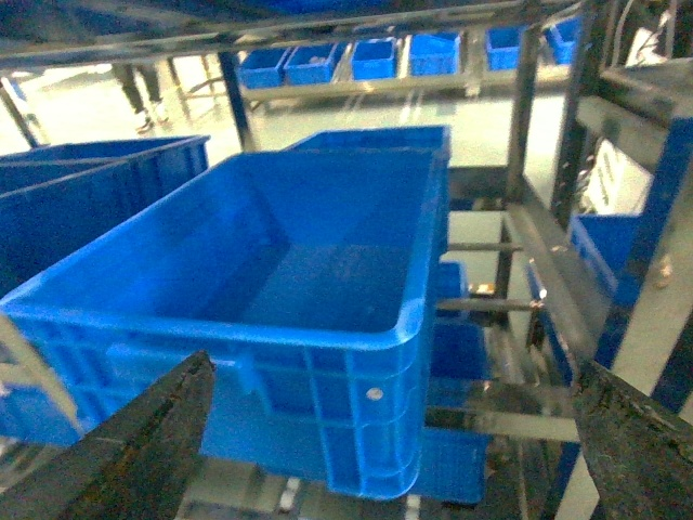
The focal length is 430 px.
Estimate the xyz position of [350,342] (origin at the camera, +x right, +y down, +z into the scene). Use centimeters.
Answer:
(-0.1, 4.3, 25.7)

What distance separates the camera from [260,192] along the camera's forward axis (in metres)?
0.702

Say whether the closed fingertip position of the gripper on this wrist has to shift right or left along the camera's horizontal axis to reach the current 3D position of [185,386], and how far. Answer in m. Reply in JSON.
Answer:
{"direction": "left", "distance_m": 0.042}

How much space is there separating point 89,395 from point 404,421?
0.260 meters

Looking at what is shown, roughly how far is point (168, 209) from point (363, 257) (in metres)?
0.296

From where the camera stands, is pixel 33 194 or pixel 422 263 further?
pixel 33 194

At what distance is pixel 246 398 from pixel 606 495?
0.857 ft

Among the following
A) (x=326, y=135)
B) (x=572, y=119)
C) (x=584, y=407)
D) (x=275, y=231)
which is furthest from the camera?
(x=326, y=135)

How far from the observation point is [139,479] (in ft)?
0.224

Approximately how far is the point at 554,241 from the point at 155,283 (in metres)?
0.620

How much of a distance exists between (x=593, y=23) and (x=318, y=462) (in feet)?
2.936

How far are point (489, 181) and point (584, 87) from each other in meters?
0.268

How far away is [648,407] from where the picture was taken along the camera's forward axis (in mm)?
82

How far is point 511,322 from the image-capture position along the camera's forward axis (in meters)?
1.159

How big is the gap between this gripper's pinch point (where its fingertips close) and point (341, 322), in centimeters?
45.7

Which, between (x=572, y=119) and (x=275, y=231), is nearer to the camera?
(x=275, y=231)

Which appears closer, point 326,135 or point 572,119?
point 572,119

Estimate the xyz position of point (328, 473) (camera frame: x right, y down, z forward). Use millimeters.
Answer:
(-19, 158, 336)

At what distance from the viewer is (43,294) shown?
14.23 inches

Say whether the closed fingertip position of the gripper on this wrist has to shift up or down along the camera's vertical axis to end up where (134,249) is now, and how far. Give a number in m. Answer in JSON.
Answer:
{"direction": "up", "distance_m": 0.045}

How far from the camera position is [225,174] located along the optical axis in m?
0.644

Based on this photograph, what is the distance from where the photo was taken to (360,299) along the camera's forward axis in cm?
59.4

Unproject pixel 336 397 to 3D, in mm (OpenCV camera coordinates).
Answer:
(-11, 85, 291)

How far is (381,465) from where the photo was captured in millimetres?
325

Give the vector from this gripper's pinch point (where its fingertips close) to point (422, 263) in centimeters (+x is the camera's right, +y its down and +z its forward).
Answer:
(4.5, -2.8, 23.0)

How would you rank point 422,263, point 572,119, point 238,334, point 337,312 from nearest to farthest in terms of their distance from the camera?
point 238,334
point 422,263
point 337,312
point 572,119

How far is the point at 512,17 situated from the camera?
0.656 meters
